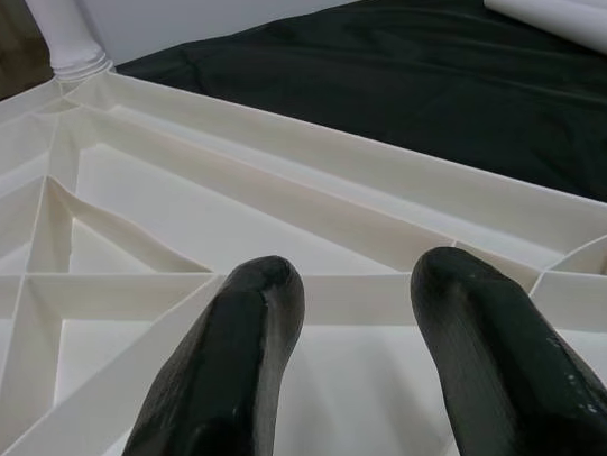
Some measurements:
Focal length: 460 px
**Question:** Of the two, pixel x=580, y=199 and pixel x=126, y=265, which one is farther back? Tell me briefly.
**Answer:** That would be pixel x=126, y=265.

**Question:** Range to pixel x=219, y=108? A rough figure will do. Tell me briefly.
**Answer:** Depth: 0.28 m.

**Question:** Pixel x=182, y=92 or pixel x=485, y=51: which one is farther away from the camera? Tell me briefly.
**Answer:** Pixel x=485, y=51 is deeper.

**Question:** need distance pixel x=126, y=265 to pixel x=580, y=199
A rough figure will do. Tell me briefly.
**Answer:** Looks like 0.20 m.

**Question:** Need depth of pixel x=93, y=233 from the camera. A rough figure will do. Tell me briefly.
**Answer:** Its depth is about 0.24 m.

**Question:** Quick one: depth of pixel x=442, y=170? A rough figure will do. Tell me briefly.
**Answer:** Estimated at 0.21 m.

